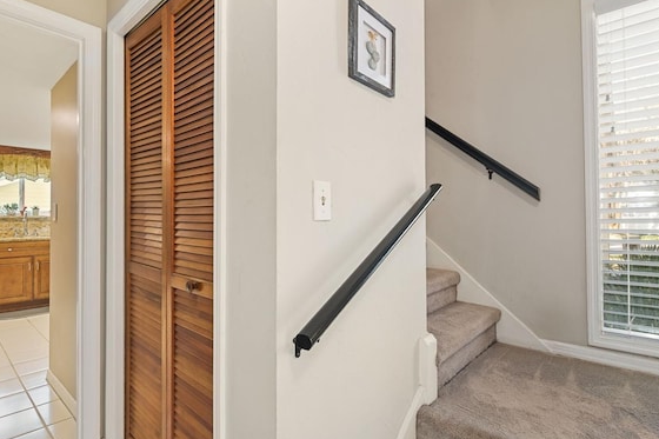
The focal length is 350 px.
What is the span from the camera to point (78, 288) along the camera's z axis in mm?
1715

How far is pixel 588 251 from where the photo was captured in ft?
6.38

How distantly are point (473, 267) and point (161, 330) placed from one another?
1891mm

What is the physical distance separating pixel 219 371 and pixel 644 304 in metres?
2.07

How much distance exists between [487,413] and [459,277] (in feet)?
3.52

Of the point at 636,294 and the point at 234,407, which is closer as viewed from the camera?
the point at 234,407

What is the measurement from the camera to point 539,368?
1.83m

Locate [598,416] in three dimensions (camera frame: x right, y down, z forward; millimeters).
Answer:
(1056, 774, 1400)

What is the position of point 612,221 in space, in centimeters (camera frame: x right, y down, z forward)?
(149, 1, 189)

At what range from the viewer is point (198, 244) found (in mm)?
1226

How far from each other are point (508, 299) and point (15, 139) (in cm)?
605

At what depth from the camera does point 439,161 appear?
2512 mm

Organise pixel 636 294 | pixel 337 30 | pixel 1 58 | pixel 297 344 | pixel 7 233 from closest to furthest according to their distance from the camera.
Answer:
pixel 297 344 → pixel 337 30 → pixel 636 294 → pixel 1 58 → pixel 7 233

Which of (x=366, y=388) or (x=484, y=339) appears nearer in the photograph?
(x=366, y=388)

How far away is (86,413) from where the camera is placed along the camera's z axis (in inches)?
67.0

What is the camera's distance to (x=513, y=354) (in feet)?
6.59

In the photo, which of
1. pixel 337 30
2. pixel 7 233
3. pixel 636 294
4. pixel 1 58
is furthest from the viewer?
pixel 7 233

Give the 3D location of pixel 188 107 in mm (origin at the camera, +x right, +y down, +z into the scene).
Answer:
(-525, -416, 1288)

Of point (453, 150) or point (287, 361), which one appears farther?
point (453, 150)

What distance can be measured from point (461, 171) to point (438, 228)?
42cm

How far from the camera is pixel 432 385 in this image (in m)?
1.45

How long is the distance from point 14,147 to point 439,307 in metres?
6.23

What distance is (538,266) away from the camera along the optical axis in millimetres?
2112
